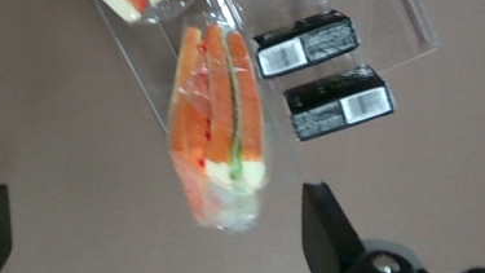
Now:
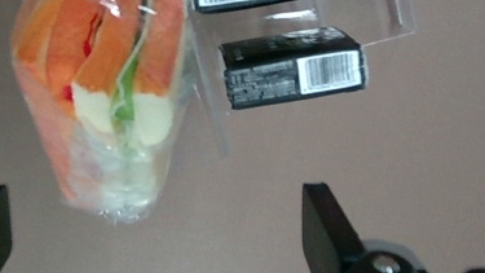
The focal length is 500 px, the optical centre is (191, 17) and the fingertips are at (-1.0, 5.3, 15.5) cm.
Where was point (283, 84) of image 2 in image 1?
[334, 119]
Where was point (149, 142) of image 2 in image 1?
[252, 184]
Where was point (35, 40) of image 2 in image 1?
[178, 136]
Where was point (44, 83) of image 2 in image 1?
[188, 161]
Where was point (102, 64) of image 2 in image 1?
[219, 145]
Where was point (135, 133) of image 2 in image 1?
[244, 180]
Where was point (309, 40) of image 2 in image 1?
[347, 82]
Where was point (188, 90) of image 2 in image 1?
[270, 144]
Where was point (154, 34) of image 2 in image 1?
[245, 121]
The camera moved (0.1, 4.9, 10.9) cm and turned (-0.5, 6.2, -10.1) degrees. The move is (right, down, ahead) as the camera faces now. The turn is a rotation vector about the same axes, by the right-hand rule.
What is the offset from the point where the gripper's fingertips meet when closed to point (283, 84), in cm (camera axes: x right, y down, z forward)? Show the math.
Same point in image 1: (334, 119)
Lens distortion: small
With the camera's turn undone = (334, 119) rotated by (0.5, -6.2, 10.1) degrees = (258, 130)
Parallax in y = 130 - 84 = 46 px
Pixels from centre = 130 - 17 = 113 px
Depth = (focal length * move down - pixels from centre * move ahead) / parallax = (500 * 4.9 - 113 * 10.9) / 46 = (2450 - 1231.7) / 46 = 1218.3 / 46 = 26.5 cm
Right of the camera = (x - centre x) * depth / focal length = (283 - 191) * 26.5 / 500 = 4.9 cm
Down from the camera = (y - centre y) * depth / focal length = (84 - 17) * 26.5 / 500 = 3.6 cm
Offset = (right, down, depth) - fingertips = (4.9, 3.6, 26.5) - (-1.0, 5.3, 15.5) = (5.9, -1.7, 11.0) cm
Would closing now pinch that exact spot? no
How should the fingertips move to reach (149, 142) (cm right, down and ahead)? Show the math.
Same point in image 1: (252, 184)
Lens distortion: small
With the camera's turn undone = (252, 184) rotated by (0.5, -6.2, 10.1) degrees = (168, 182)
Parallax in y = 182 - 142 = 40 px
Pixels from centre = 182 - 17 = 165 px
Depth = (focal length * move down - pixels from centre * move ahead) / parallax = (500 * 4.9 - 165 * 10.9) / 40 = (2450 - 1798.5) / 40 = 651.5 / 40 = 16.3 cm
Right of the camera = (x - centre x) * depth / focal length = (149 - 191) * 16.3 / 500 = -1.4 cm
Down from the camera = (y - centre y) * depth / focal length = (142 - 17) * 16.3 / 500 = 4.1 cm
Offset = (right, down, depth) - fingertips = (-1.4, 4.1, 16.3) - (-1.0, 5.3, 15.5) = (-0.4, -1.2, 0.8) cm
Would closing now pinch that exact spot? maybe
